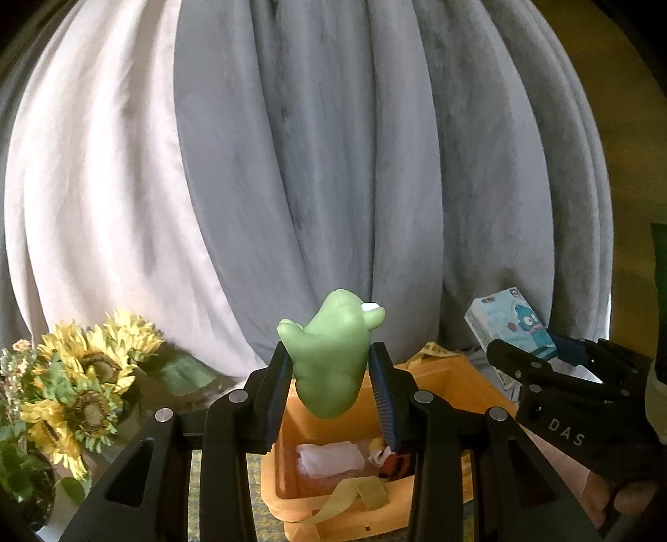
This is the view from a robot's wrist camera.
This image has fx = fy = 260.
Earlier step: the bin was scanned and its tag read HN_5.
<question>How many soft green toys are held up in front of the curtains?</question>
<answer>Just one</answer>
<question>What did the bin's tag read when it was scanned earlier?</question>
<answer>The bin's tag read HN_5.</answer>
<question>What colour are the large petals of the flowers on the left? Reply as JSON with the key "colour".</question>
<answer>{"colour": "yellow"}</answer>
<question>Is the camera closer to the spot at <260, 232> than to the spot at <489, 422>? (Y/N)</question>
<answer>N</answer>
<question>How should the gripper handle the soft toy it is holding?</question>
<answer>Squeeze it gently so that it stays in the grip without being crushed.</answer>
